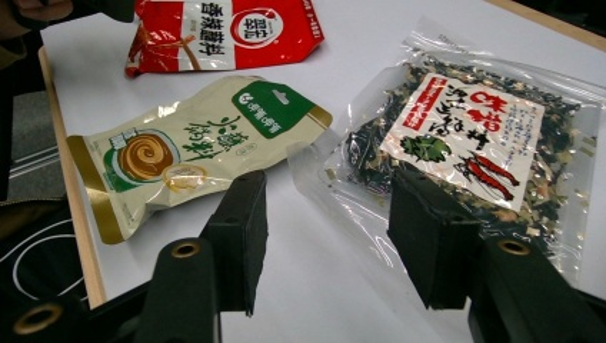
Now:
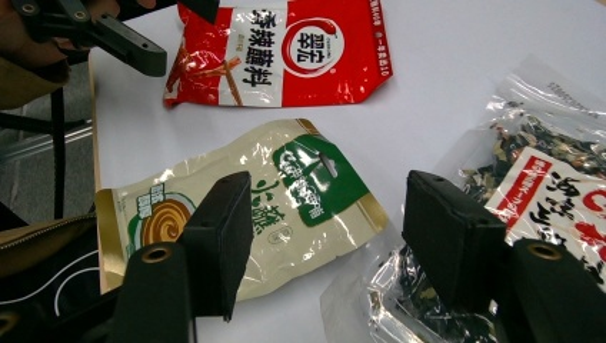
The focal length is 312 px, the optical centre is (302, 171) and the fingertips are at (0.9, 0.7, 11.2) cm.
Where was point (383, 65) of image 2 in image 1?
[316, 34]
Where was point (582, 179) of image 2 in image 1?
[468, 87]
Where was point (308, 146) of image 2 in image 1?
[261, 88]
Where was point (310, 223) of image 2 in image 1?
[270, 136]
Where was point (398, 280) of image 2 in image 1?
[346, 160]
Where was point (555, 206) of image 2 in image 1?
[452, 103]
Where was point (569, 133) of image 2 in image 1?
[456, 62]
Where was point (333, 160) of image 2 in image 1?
[284, 93]
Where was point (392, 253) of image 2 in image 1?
[340, 144]
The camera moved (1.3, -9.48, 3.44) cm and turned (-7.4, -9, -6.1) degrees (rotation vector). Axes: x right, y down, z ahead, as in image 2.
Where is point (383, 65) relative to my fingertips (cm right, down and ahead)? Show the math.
Same point in image 1: (316, 34)
Lens distortion: small
Corrected for the turn = (316, 34) rotated by (7.4, 9, 6.1) degrees = (387, -16)
Shift in y = -16 - 65 = -81 px
Pixels from centre = -16 - 171 = -187 px
Depth = (focal length · move down - pixels from centre · move ahead) / shift = (312 · (-9.48) - (-187) · 3.44) / (-81) = (-2957.76 - (-643.28)) / (-81) = -2314.48 / (-81) = 28.6 cm
Right of the camera = (x - centre x) · depth / focal length = (383 - 302) · 28.6 / 312 = 7.4 cm
Down from the camera = (y - centre y) · depth / focal length = (65 - 171) · 28.6 / 312 = -9.7 cm
Offset = (right, down, depth) - fingertips = (7.4, -9.7, 28.6) - (0.9, 0.7, 11.2) = (6.5, -10.4, 17.4) cm
Would the fingertips close on that exact spot? no
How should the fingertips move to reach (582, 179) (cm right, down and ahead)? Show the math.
Same point in image 1: (468, 87)
Lens distortion: small
Corrected for the turn = (468, 87) rotated by (7.4, 9, 6.1) degrees = (559, 54)
Shift in y = 54 - 179 = -125 px
Pixels from centre = 54 - 171 = -117 px
Depth = (focal length · move down - pixels from centre · move ahead) / shift = (312 · (-9.48) - (-117) · 3.44) / (-125) = (-2957.76 - (-402.48)) / (-125) = -2555.28 / (-125) = 20.4 cm
Right of the camera ≈ 18.5 cm
Down from the camera ≈ 0.5 cm
Offset = (right, down, depth) - fingertips = (18.5, 0.5, 20.4) - (0.9, 0.7, 11.2) = (17.6, -0.2, 9.2) cm
Would the fingertips close on that exact spot? no
